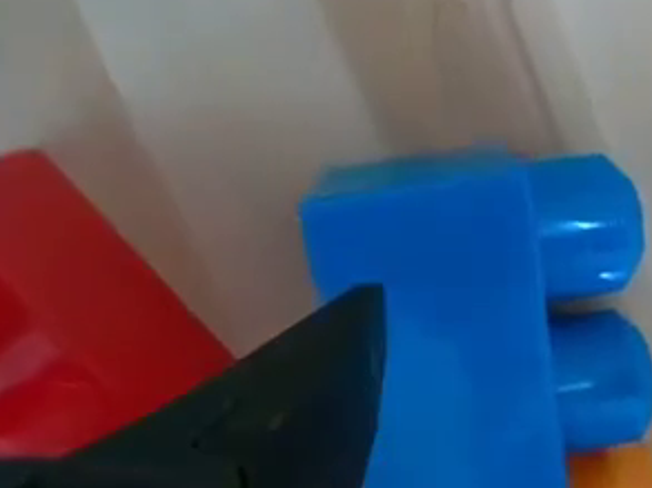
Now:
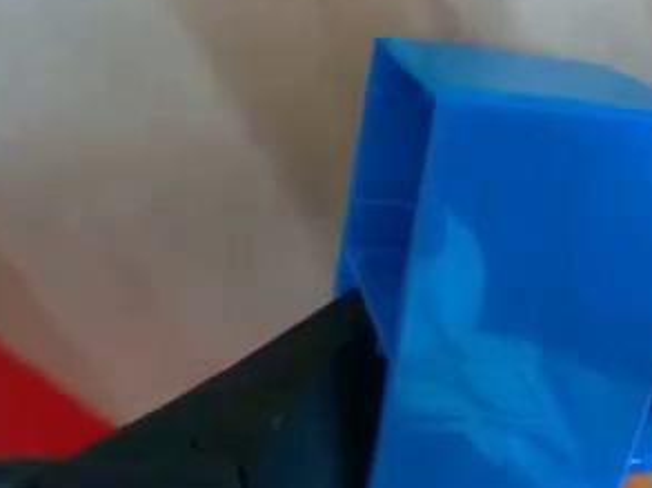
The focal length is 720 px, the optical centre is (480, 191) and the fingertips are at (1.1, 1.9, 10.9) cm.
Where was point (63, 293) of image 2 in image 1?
[208, 229]
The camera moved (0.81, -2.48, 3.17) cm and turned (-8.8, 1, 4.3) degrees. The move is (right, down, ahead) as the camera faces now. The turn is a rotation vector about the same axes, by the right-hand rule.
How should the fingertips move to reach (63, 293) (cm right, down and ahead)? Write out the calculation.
In image 1: (208, 229)
Lens distortion: small
With the camera's turn undone = (208, 229) rotated by (8.8, -1, -4.3) degrees = (193, 139)
Shift in y = 139 - 293 = -154 px
Pixels from centre = 139 - 191 = -52 px
Depth = (focal length * move down - pixels from centre * move ahead) / shift = (720 * (-2.48) - (-52) * 3.17) / (-154) = (-1785.6 - (-164.84)) / (-154) = -1620.76 / (-154) = 10.5 cm
Right of the camera = (x - centre x) * depth / focal length = (63 - 480) * 10.5 / 720 = -6.1 cm
Down from the camera = (y - centre y) * depth / focal length = (293 - 191) * 10.5 / 720 = 1.5 cm
Offset = (right, down, depth) - fingertips = (-6.1, 1.5, 10.5) - (1.1, 1.9, 10.9) = (-7.2, -0.4, -0.4) cm
If I closed now, would that point be between the fingertips? no
